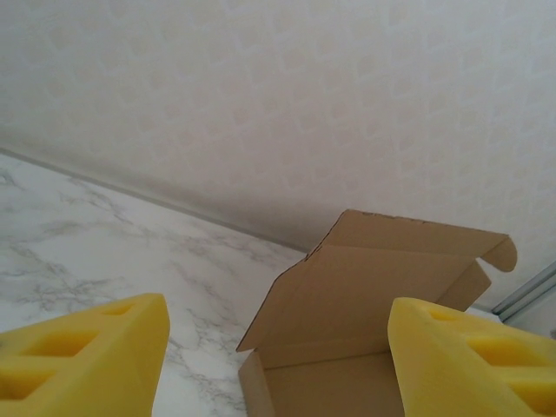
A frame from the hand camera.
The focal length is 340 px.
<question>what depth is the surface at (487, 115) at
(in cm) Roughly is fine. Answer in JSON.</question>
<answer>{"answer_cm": 52}</answer>
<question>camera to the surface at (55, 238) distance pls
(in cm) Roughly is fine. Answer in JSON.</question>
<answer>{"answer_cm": 44}</answer>
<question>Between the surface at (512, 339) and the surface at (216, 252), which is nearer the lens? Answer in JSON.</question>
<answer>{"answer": "surface at (512, 339)"}</answer>
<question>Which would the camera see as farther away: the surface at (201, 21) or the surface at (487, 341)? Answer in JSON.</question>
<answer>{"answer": "surface at (201, 21)"}</answer>
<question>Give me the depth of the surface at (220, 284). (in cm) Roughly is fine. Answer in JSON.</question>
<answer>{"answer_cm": 50}</answer>
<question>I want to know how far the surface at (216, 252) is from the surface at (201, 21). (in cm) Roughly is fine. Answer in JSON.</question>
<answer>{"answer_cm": 33}</answer>
